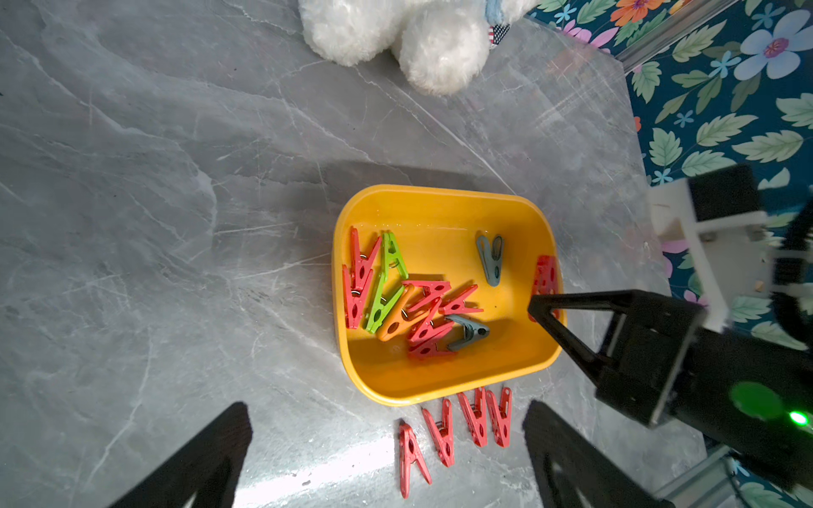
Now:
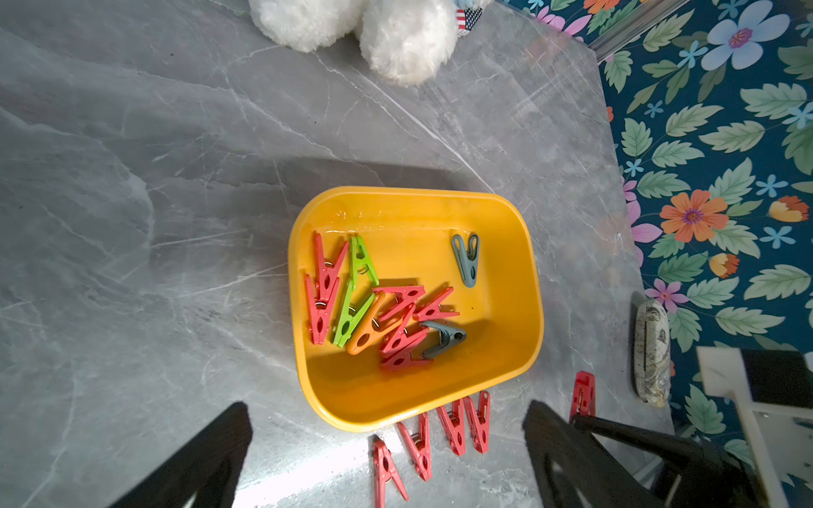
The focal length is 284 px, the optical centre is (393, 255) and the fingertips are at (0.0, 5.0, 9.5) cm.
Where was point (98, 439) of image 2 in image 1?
[166, 396]
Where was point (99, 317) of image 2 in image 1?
[171, 291]
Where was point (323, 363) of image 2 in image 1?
[357, 346]
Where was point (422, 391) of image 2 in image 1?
[446, 378]
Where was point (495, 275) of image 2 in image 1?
[518, 276]
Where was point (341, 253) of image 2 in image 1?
[374, 248]
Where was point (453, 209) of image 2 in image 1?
[480, 210]
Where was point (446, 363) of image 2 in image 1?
[469, 356]
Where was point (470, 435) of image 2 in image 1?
[491, 429]
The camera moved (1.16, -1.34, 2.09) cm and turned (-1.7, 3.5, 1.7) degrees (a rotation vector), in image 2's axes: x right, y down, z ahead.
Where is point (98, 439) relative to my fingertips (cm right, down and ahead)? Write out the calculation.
Match in image 1: (166, 396)
Lens distortion: small
Without the rotation = (166, 396) rotated by (1.7, -3.5, -1.7) degrees = (144, 400)
Shift in x = 144 - 98 = 46 px
Pixels from centre = 144 - 393 = -249 px
Depth = (focal length * move right - pixels from centre * move ahead) / shift = (284 * 1.16 - (-249) * 2.09) / 46 = (329.44 - (-520.41)) / 46 = 849.85 / 46 = 18.5 cm
Right of the camera: about -19.3 cm
Down from the camera: about 11.3 cm
From the fingertips = (right, down, depth) - fingertips = (-19.3, 11.3, 18.5) - (0.0, 5.0, 9.5) = (-19.3, 6.3, 9.0) cm
Is that point where the fingertips would close? no
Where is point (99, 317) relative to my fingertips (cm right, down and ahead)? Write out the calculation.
Match in image 1: (171, 291)
Lens distortion: small
Without the rotation = (171, 291) rotated by (1.7, -3.5, -1.7) degrees = (144, 291)
Shift in x = 144 - 99 = 45 px
Pixels from centre = 144 - 393 = -249 px
Depth = (focal length * move right - pixels from centre * move ahead) / shift = (284 * 1.16 - (-249) * 2.09) / 45 = (329.44 - (-520.41)) / 45 = 849.85 / 45 = 18.9 cm
Right of the camera: about -19.6 cm
Down from the camera: about 3.9 cm
From the fingertips = (right, down, depth) - fingertips = (-19.6, 3.9, 18.9) - (0.0, 5.0, 9.5) = (-19.6, -1.1, 9.4) cm
Is that point where the fingertips would close? no
